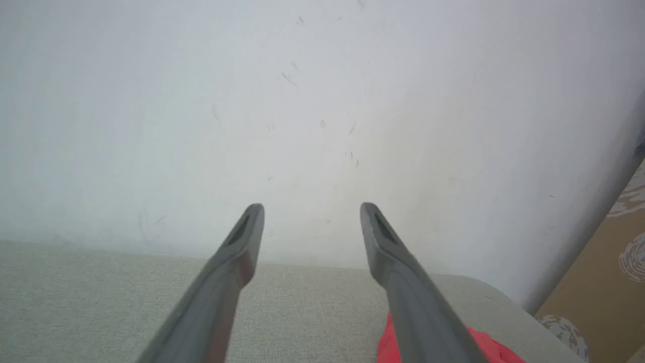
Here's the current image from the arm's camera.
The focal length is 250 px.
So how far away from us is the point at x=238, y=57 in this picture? 0.403 metres.
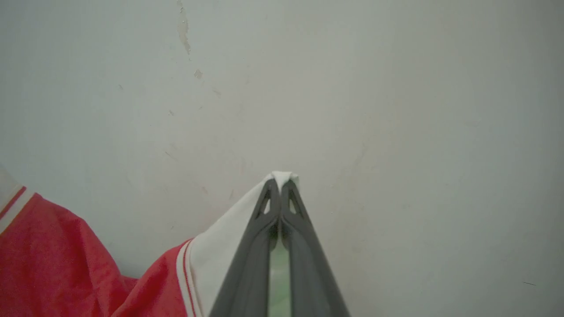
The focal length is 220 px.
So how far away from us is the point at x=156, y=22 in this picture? 0.377 metres.
